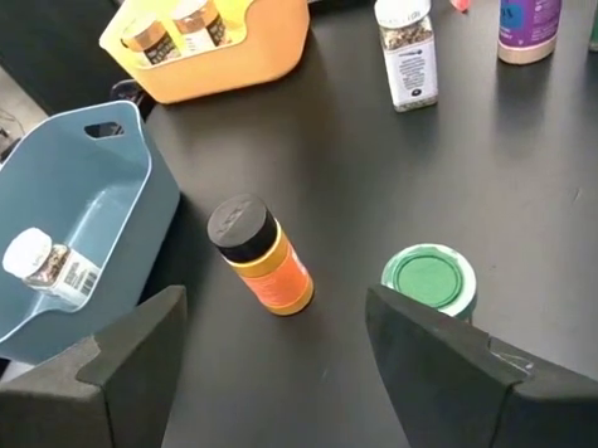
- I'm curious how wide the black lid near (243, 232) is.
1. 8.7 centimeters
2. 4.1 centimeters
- 2.
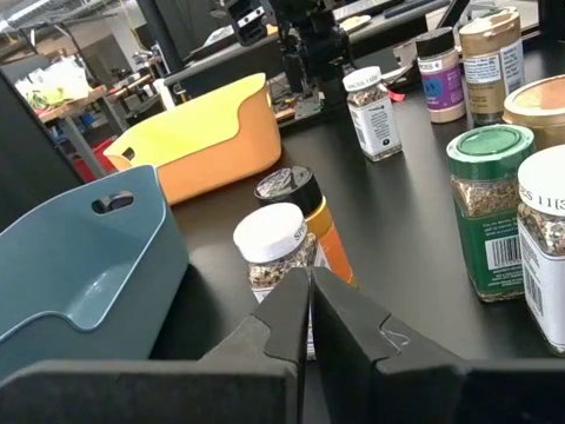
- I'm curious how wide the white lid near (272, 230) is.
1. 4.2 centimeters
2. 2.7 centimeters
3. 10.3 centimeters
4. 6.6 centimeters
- 1.
